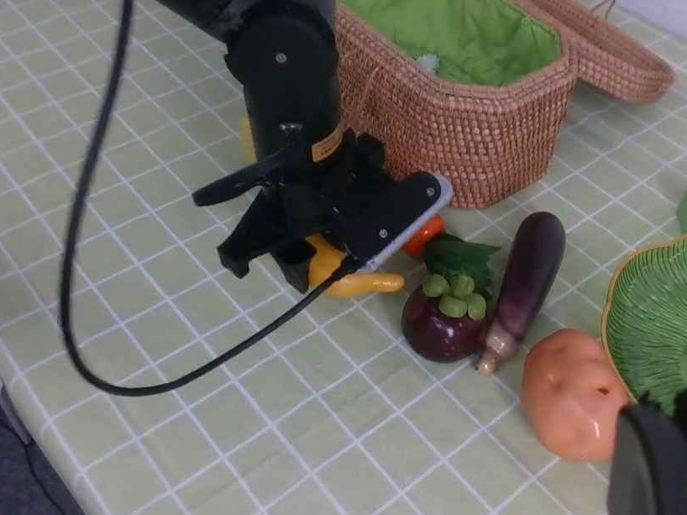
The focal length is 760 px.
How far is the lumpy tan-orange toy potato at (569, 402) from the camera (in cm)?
50.7
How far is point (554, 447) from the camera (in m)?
0.514
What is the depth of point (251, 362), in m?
0.575
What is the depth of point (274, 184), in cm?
48.6
